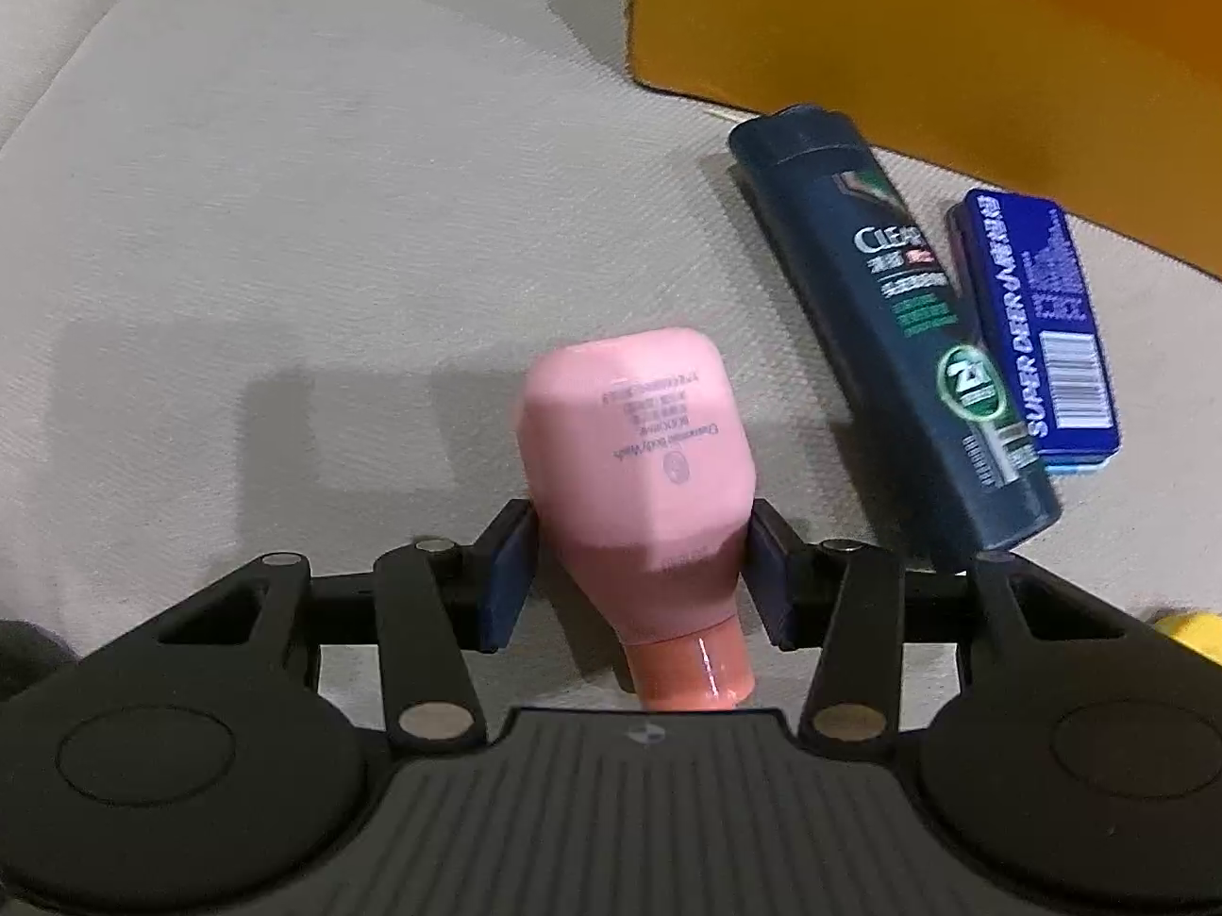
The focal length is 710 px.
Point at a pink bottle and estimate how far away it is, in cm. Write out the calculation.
Pixel: (628, 427)
Opposite edges: (553, 550), (751, 503)
Apparent size = √((751 − 553)² + (550 − 503)²) = 204 px
Physical size ≈ 3.9 cm
Depth = focal length × physical size / apparent size = 710 × 3.9 / 204 = 13.6 cm
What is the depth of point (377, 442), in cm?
17.6
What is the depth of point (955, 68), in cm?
18.3
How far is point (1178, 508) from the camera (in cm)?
17.1
